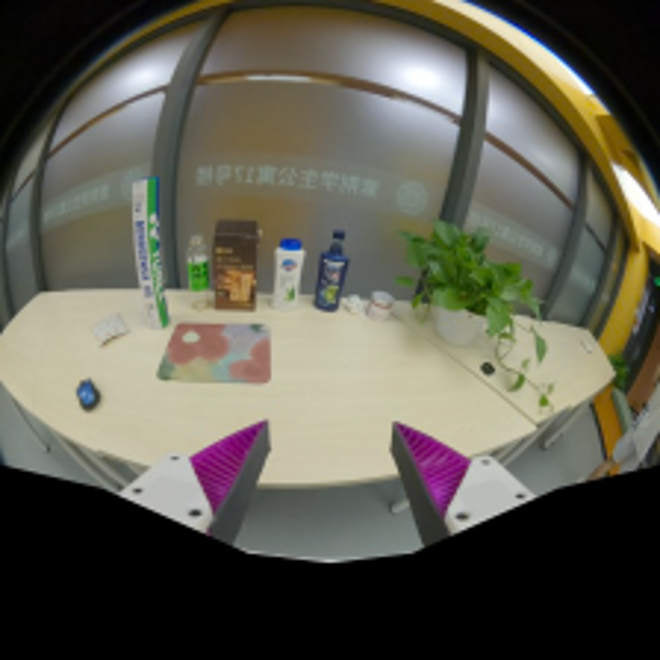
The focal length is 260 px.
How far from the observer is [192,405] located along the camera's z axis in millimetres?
422

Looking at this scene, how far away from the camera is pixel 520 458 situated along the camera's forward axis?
1.210 m

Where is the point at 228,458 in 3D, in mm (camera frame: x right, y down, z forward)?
(-51, 64, 109)

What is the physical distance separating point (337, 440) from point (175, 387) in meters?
0.334

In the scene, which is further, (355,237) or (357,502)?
(357,502)

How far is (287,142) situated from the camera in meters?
0.622

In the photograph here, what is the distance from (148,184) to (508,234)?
127.3 cm

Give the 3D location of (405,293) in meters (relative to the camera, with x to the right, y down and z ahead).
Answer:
(0.302, -0.146, 1.011)

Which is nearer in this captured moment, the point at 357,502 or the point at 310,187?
the point at 310,187

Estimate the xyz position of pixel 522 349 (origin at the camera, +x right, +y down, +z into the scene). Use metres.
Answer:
(0.766, 0.080, 0.810)

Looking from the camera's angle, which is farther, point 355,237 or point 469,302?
point 355,237

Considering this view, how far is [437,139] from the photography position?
64.8cm

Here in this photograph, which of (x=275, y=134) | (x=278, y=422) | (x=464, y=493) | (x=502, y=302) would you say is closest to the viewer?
(x=464, y=493)

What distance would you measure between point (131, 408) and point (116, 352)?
0.650ft

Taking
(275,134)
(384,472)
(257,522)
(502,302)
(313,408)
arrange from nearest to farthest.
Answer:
(384,472), (313,408), (502,302), (275,134), (257,522)

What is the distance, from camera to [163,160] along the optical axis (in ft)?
1.682

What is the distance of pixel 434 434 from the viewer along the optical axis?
1.512 ft

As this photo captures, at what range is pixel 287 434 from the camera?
1.374 feet

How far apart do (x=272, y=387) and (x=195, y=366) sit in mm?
176

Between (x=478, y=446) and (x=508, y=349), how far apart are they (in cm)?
51.7

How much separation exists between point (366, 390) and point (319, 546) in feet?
2.600

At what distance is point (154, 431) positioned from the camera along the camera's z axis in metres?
0.350

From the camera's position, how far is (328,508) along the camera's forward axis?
3.015ft
